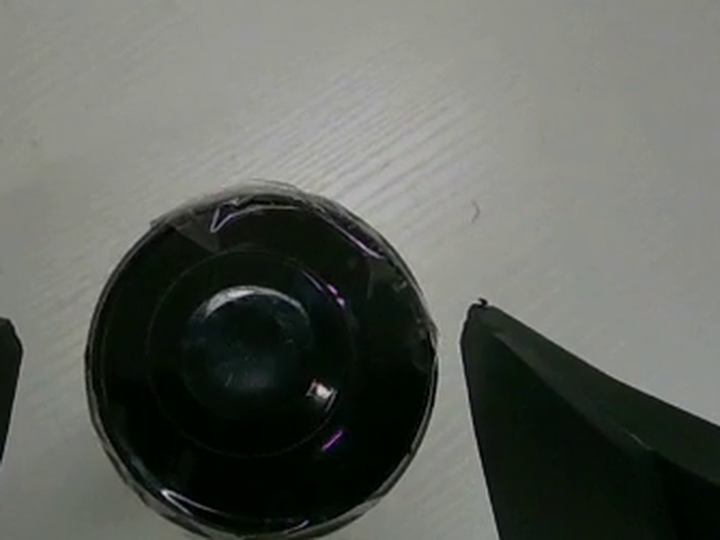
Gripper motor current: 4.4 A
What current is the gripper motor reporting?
The gripper motor is reporting 4.4 A.
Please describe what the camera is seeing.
The view looks down at a shiny black round object, which seems to have clear plastic around its edge, on a pale surface with faint streaks. Dark gripper fingers show at the left and right, with the object between them.
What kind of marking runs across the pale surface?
Faint, fine streaks like wood grain
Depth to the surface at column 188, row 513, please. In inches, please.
5.1
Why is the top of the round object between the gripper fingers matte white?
It isn't; it's glossy and black.
